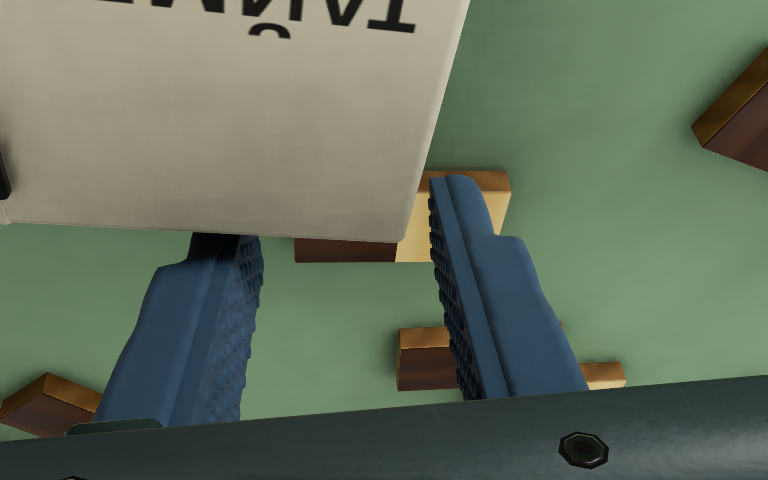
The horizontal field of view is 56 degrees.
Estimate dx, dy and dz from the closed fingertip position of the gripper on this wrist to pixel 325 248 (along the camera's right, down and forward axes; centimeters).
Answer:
(-0.8, 0.6, 4.4)

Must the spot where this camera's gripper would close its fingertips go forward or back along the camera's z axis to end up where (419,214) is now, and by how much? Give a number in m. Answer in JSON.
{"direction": "forward", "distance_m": 0.036}

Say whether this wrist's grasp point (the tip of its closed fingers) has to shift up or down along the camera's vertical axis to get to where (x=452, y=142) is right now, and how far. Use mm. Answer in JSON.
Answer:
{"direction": "up", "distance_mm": 22}

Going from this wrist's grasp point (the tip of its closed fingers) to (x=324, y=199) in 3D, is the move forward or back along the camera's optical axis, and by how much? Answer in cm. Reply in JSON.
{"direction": "back", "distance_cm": 4.6}

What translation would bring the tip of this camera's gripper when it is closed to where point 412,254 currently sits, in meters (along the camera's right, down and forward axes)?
(0.017, 0.008, 0.049)

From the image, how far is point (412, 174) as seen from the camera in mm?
115

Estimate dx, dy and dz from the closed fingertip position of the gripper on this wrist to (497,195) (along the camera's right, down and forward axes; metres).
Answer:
(0.040, -0.008, 0.033)

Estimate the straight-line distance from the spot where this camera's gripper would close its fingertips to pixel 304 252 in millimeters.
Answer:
47

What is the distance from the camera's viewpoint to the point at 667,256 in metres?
0.237

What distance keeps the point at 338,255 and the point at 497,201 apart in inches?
1.91

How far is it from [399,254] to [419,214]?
0.018 meters

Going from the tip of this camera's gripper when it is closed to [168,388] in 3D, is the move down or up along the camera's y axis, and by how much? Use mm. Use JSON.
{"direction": "down", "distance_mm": 25}

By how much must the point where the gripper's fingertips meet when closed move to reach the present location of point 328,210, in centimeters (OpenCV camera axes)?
(0.0, -0.1, -4.4)

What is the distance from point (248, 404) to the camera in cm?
28.9

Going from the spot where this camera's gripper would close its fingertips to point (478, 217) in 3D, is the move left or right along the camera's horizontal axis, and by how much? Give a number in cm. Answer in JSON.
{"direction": "right", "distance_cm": 2.7}

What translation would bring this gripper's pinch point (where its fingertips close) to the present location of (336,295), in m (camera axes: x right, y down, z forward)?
(-0.007, 0.022, 0.076)

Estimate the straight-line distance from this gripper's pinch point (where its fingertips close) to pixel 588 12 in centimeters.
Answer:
7.4

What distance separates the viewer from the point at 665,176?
209mm

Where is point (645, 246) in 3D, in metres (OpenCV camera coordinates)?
(0.084, 0.002, 0.232)
